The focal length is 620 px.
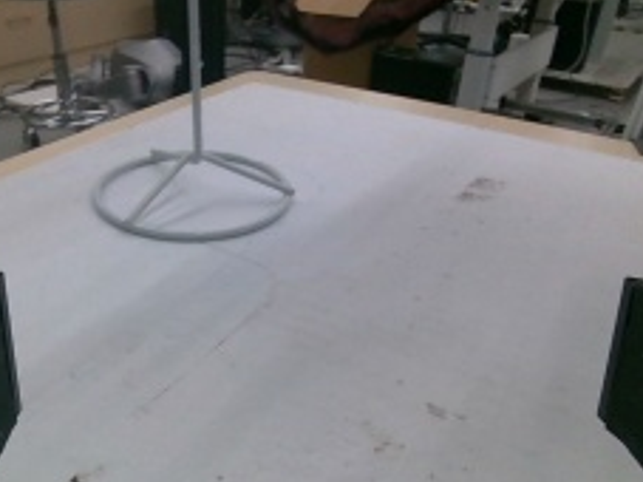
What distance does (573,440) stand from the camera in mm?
256

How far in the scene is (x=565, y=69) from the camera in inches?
123.84

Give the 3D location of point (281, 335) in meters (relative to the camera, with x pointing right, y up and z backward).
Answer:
(-0.020, -0.046, -0.295)

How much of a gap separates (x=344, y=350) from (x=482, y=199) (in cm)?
20.8

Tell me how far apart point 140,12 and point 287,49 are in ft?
2.722

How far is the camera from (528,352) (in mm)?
303

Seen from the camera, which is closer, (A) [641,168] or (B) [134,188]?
(B) [134,188]

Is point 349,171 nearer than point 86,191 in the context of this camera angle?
No

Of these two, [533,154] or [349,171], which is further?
[533,154]

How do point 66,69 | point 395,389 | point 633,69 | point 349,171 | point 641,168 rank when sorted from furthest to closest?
point 633,69 → point 66,69 → point 641,168 → point 349,171 → point 395,389

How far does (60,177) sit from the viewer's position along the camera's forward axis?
43.3 centimetres

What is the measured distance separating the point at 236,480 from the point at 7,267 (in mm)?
195

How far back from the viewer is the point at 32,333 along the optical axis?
0.278 m

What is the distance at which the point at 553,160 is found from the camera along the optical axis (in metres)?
0.538

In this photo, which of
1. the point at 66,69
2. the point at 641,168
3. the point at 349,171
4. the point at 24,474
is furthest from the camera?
the point at 66,69

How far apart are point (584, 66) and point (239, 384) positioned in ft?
11.083

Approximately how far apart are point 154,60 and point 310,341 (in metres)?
2.140

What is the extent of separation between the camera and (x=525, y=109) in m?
2.797

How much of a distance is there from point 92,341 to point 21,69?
2.791 m

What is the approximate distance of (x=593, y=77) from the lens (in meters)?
3.158

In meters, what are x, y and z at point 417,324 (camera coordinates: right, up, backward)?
(0.047, -0.042, -0.314)

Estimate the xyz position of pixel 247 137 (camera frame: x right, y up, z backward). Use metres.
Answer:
(-0.065, 0.089, -0.531)

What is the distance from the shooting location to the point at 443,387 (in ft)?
0.905
